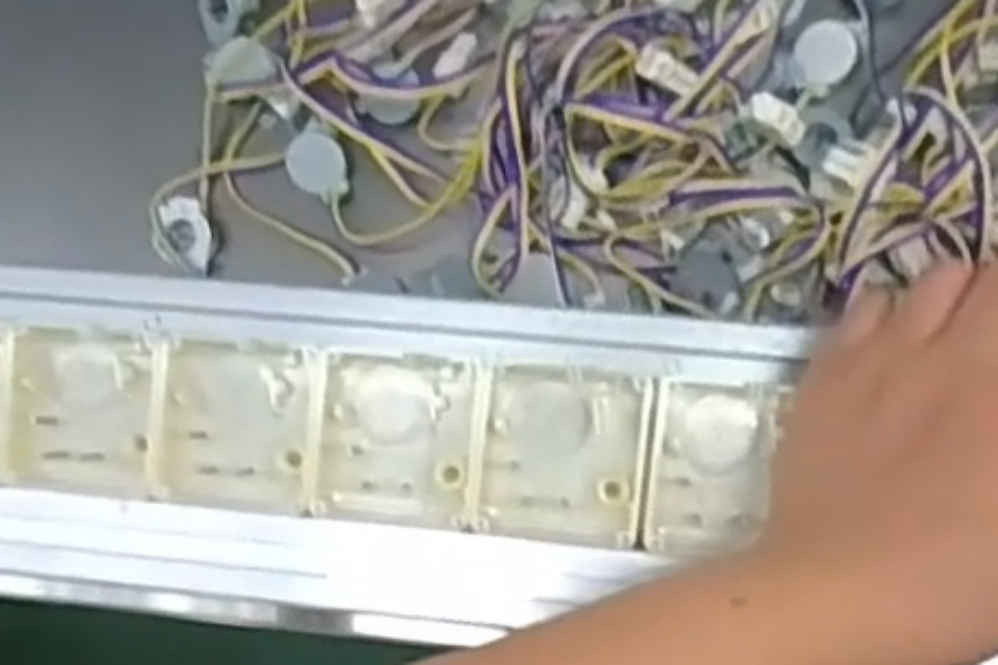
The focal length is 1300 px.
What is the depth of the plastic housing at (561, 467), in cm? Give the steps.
Opposite edges: (560, 366), (560, 542)
True size ~ 5.4 cm
Apparent size = 542 - 366 = 176 px
Depth = focal length * true size / apparent size = 1300 * 5.4 / 176 = 39.9 cm
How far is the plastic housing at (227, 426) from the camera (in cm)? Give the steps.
Opposite edges: (238, 342), (238, 509)
True size ~ 5.2 cm
Apparent size = 509 - 342 = 167 px
Depth = focal length * true size / apparent size = 1300 * 5.2 / 167 = 40.5 cm
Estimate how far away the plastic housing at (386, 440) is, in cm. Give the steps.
Opposite edges: (398, 355), (398, 523)
True size ~ 5.2 cm
Apparent size = 523 - 355 = 168 px
Depth = focal length * true size / apparent size = 1300 * 5.2 / 168 = 40.2 cm
